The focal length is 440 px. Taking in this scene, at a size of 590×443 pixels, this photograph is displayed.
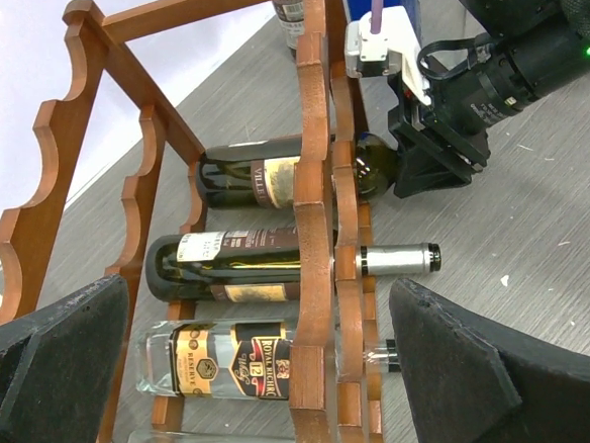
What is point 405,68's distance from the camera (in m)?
0.336

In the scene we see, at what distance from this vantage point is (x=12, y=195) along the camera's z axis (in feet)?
1.958

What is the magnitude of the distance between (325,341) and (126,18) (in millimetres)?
327

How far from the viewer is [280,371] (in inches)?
14.88

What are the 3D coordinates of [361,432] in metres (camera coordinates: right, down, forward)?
(0.042, 0.133, 0.275)

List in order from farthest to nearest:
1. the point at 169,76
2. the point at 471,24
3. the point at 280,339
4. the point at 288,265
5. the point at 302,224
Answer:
the point at 169,76 → the point at 471,24 → the point at 288,265 → the point at 280,339 → the point at 302,224

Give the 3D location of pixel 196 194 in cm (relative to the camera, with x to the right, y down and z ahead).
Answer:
(-12.0, -3.2, 52.4)

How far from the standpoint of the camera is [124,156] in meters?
0.655

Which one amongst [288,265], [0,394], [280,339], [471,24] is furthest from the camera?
[471,24]

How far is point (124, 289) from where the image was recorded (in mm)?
141

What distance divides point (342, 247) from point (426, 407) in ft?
0.714

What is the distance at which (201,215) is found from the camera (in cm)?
53.3

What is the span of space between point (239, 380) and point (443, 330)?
0.313 meters

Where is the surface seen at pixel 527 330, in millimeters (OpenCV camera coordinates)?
(212, 99, 409)

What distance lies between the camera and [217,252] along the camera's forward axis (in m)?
0.430

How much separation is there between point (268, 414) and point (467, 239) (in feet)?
0.885

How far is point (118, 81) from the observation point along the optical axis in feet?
1.378

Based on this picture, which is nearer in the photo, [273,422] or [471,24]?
[273,422]

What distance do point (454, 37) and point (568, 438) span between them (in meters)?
0.606

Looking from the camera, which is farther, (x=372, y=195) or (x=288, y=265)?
(x=372, y=195)

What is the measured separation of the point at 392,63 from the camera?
0.334 metres

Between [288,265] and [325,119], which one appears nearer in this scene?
[325,119]

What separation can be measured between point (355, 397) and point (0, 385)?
237 mm
